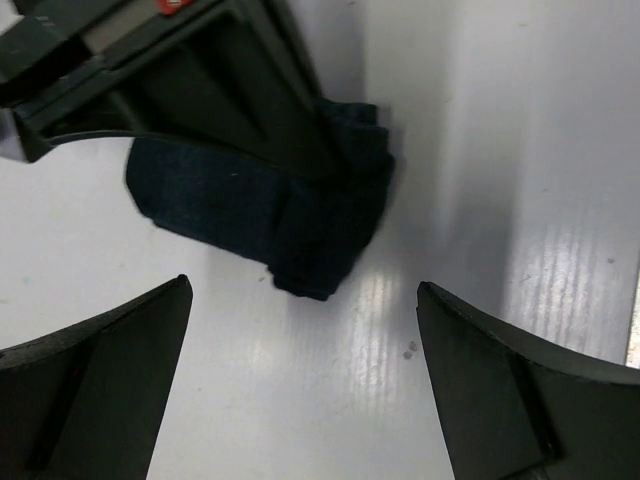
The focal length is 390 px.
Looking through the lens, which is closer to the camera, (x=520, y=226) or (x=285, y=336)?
(x=520, y=226)

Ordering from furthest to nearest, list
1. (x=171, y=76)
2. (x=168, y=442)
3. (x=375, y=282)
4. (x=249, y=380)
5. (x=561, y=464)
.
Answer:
(x=168, y=442)
(x=249, y=380)
(x=375, y=282)
(x=171, y=76)
(x=561, y=464)

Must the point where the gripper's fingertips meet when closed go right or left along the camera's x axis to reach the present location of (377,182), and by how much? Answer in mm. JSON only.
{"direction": "right", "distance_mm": 32}

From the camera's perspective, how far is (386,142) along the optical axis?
17.2 cm

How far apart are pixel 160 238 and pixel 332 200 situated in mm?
118

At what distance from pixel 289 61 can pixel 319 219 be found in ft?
0.22

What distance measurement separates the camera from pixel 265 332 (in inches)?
8.33

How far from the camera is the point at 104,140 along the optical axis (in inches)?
9.56

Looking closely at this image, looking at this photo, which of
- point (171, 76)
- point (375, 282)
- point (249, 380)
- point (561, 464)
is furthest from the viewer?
point (249, 380)

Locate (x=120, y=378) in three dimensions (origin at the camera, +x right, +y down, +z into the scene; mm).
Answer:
(-49, 34, 97)

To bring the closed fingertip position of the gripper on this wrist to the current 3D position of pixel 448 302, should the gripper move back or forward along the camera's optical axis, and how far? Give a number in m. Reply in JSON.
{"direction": "back", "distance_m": 0.031}

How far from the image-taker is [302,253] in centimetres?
18.3

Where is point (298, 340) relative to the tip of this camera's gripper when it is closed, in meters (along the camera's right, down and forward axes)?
(-0.005, 0.034, 0.056)

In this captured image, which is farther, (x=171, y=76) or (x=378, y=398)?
(x=378, y=398)

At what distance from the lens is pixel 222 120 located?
15.5 cm

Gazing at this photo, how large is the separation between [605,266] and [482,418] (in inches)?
4.10

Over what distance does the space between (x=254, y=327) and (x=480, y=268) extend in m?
0.12

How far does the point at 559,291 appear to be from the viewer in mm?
160

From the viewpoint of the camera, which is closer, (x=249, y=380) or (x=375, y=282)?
(x=375, y=282)

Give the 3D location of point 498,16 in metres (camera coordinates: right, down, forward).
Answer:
(0.075, -0.094, 0.161)

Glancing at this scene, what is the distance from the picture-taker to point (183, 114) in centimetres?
15.4

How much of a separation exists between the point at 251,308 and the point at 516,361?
0.16 m

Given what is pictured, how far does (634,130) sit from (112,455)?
202 mm

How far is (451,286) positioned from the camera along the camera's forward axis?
176 millimetres

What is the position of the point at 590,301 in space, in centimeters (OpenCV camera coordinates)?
(11.0, 2.4, 15.7)

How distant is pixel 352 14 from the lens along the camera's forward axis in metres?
0.18

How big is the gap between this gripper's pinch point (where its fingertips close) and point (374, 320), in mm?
56
